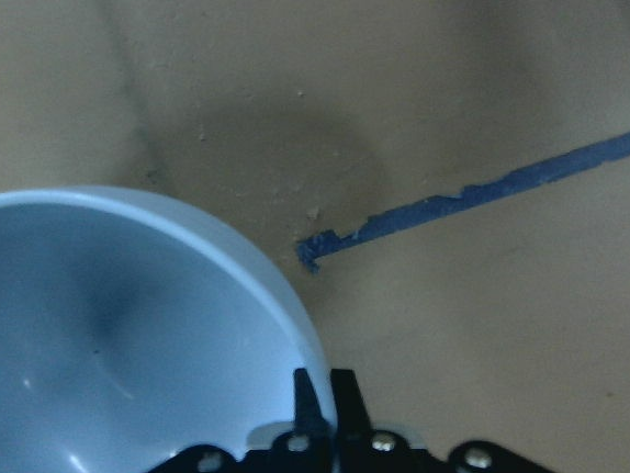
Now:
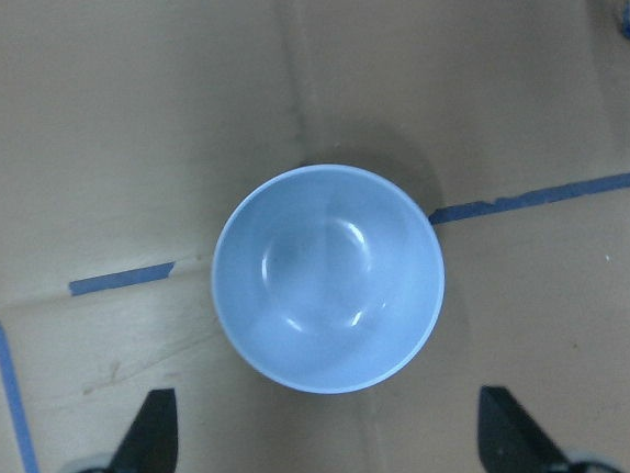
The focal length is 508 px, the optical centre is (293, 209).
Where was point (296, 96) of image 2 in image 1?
[123, 66]
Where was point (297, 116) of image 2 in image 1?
[130, 99]
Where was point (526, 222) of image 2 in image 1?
[513, 218]
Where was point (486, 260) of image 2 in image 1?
[457, 284]
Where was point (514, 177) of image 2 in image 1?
[487, 150]
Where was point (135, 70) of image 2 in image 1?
out of view
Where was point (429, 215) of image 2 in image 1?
[360, 227]
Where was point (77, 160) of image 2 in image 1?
out of view
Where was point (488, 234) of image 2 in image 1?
[456, 244]
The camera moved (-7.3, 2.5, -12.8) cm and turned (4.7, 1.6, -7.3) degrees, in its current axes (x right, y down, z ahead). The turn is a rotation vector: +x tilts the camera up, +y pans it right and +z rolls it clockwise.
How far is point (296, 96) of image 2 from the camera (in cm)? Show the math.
In image 1: (123, 66)
Lens distortion: small
With the camera's turn undone = (123, 66) rotated by (-4.7, -1.6, 7.3) degrees = (128, 88)
Parallax in x = 128 − 296 = -168 px
Pixels from centre = 128 − 293 = -165 px
Depth = (focal length × move right − pixels from centre × move ahead) / parallax = (508 × (-7.3) − (-165) × (-12.8)) / (-168) = (-3708.4 − 2112) / (-168) = -5820.4 / (-168) = 34.6 cm
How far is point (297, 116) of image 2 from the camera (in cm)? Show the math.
In image 1: (130, 99)
Lens distortion: small
With the camera's turn undone = (130, 99) rotated by (-4.7, -1.6, 7.3) degrees = (130, 121)
Parallax in x = 130 − 297 = -167 px
Pixels from centre = 130 − 293 = -163 px
Depth = (focal length × move right − pixels from centre × move ahead) / parallax = (508 × (-7.3) − (-163) × (-12.8)) / (-167) = (-3708.4 − 2086.4) / (-167) = -5794.8 / (-167) = 34.7 cm
